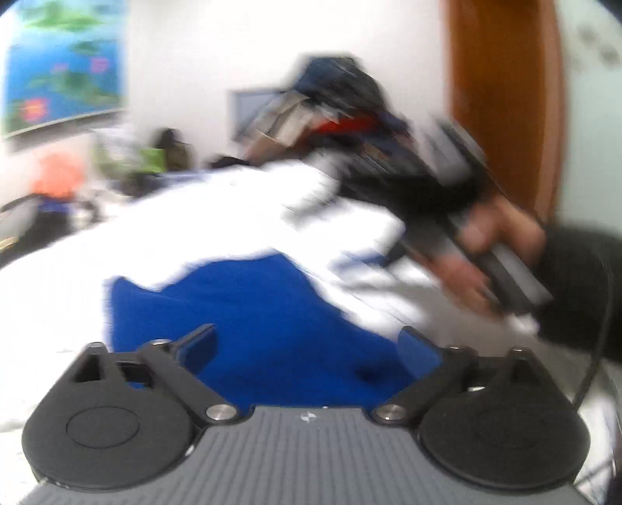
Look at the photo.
The straight-line distance between the blue garment located at (248, 310) and the spot at (365, 92) is 178.7 centimetres.
Between the spot at (316, 242) and the blue garment located at (248, 310), the one that comes first in depth is the blue garment located at (248, 310).
By my estimate, the spot at (241, 129) is 218.4 centimetres from the camera.
From where the picture was taken, the spot at (365, 92) is about 159.4 centimetres away.
Looking at the spot at (89, 241) and the spot at (427, 102), what sits nearer the lens is the spot at (89, 241).
The Euclidean distance from the spot at (515, 123) to the spot at (89, 241) measures 211.7 centimetres.
From the viewpoint of this photo, the spot at (515, 123) is 131.5 centimetres away.
